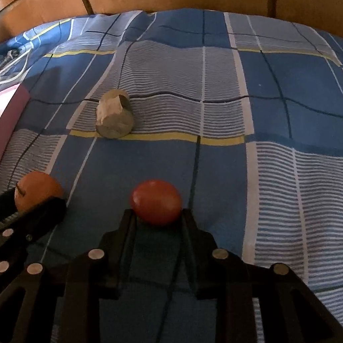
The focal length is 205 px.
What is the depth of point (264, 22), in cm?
25.9
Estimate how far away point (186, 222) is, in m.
0.105
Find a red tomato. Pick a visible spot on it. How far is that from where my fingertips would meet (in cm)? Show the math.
Where the fingertips would meet: pixel (159, 216), depth ≈ 12.9 cm
Red tomato: pixel (156, 201), depth ≈ 11.4 cm
Ahead = object depth − fingertip depth = 11.4 − 12.9 = -1.5 cm
Right of the fingertips ≈ -0.2 cm
Down from the fingertips ≈ -1.3 cm
Total distance = √(ahead² + right² + down²) = √((-1.5)² + (-0.2)² + (-1.3)²) = 2.0 cm
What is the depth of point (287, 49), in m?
0.206
